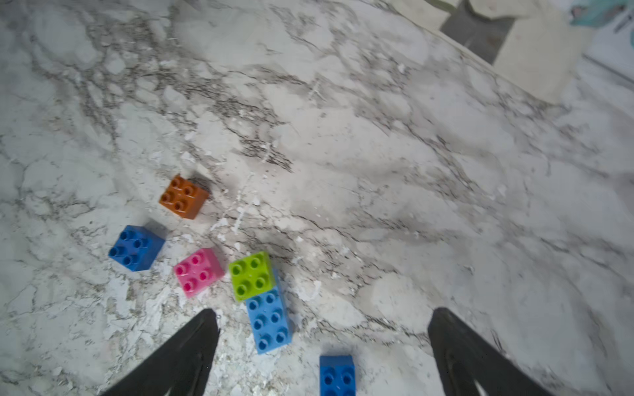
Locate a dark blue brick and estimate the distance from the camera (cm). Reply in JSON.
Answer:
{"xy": [337, 375], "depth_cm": 19.4}

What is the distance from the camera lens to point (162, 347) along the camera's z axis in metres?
0.073

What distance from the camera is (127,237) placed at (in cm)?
21.0

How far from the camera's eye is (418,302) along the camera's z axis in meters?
0.224

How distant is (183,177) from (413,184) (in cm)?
25.5

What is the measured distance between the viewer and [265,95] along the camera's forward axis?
0.268m

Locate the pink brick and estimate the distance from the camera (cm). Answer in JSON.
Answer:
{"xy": [198, 271], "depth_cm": 20.9}

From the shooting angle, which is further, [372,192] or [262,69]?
[262,69]

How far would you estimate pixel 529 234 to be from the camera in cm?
23.8

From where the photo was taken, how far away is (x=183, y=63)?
27.5 centimetres

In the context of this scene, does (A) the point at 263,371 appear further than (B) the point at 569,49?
No

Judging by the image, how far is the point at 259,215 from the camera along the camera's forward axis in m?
0.239

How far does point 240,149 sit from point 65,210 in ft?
0.641

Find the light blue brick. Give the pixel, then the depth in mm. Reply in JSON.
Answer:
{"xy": [268, 320], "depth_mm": 202}

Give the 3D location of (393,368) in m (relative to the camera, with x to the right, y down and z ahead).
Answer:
(0.071, 0.153, 0.212)

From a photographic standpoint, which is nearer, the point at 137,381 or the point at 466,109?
the point at 137,381

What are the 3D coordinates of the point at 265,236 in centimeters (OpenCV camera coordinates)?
(-5.6, 3.9, 23.5)

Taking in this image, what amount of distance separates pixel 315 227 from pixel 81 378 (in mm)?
256

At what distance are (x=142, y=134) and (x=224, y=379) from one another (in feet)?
0.851

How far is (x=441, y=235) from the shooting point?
23.7 cm
